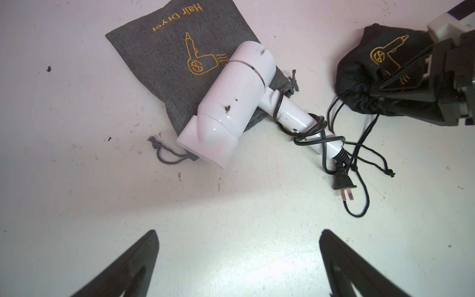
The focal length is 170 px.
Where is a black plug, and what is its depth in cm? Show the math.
Position in the image: (342, 183)
Opposite edges: (333, 187), (349, 178)
Size in pixels = √((349 - 333)² + (187 - 178)²) = 18 px
Physical size ≈ 2.6 cm
Depth = focal length × physical size / size in pixels = 170 × 2.6 / 18 = 24.6 cm
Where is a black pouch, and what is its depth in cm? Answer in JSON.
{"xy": [390, 45], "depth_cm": 27.6}
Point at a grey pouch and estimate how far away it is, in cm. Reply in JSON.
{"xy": [175, 46], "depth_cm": 24.2}
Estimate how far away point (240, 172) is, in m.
0.243
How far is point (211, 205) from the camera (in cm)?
22.6
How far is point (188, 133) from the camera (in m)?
0.199
